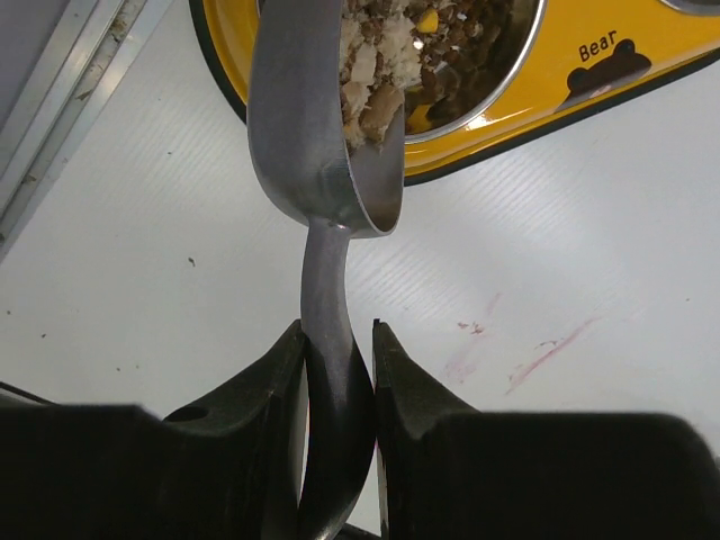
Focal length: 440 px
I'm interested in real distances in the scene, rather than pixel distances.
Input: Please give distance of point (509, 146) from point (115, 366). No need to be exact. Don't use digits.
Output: Thirty-four centimetres.
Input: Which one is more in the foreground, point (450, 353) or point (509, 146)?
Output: Point (509, 146).
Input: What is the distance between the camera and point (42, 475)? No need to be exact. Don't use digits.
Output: Three centimetres.
